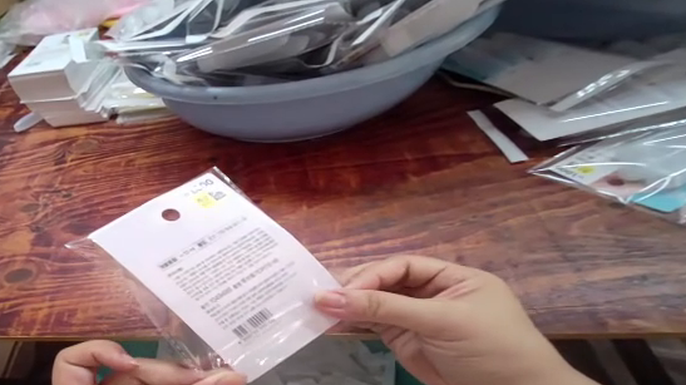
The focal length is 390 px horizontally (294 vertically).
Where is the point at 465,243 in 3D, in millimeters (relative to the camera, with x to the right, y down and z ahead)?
(88, 54, 349)

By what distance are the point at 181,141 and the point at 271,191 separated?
162 millimetres

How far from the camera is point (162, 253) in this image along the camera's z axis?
7.02 inches

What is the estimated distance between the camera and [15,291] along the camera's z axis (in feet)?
0.876

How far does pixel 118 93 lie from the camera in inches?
21.11

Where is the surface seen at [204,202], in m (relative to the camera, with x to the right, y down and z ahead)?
(-0.071, 0.003, 0.209)

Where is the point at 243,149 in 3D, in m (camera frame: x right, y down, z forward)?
(-0.105, -0.065, 0.453)

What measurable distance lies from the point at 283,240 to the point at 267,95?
188mm

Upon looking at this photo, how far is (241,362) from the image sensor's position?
0.575ft

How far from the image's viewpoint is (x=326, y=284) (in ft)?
0.719

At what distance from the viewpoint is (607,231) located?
366mm

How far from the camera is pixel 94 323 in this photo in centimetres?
25.1

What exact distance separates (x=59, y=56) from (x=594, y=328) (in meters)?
0.635

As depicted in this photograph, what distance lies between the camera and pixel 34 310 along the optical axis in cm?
25.3

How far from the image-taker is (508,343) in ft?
0.659
